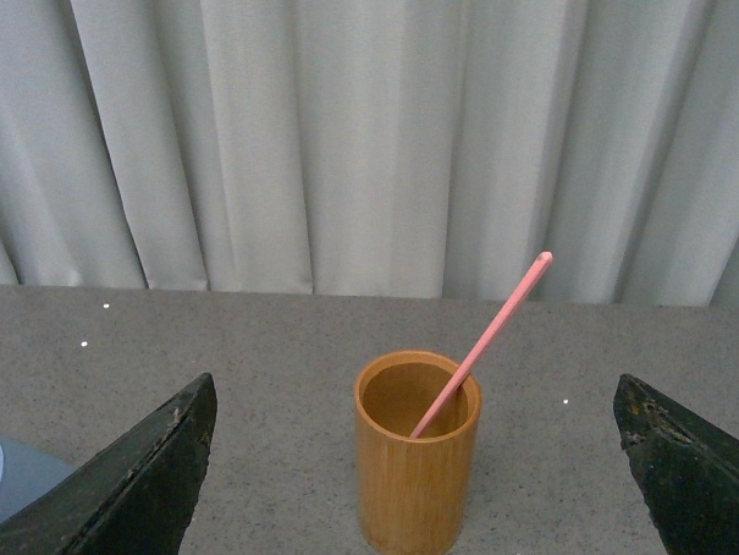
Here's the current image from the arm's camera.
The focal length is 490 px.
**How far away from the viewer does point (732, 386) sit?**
About 49.2 cm.

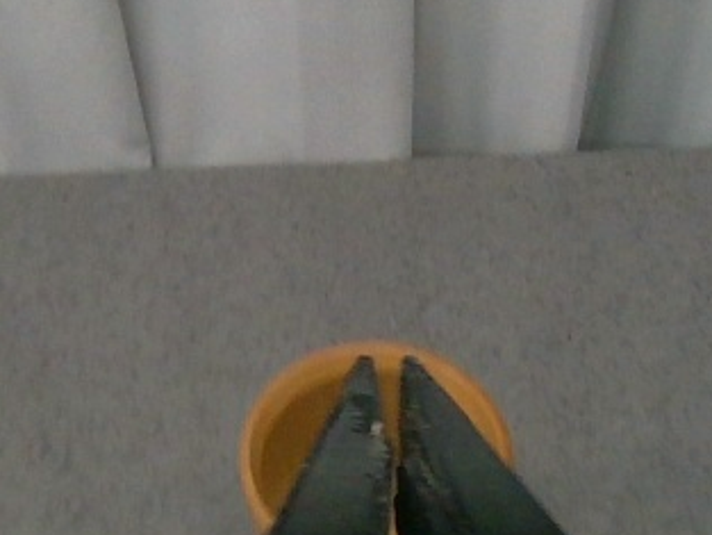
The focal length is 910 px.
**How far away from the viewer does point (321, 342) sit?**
About 47.2 cm.

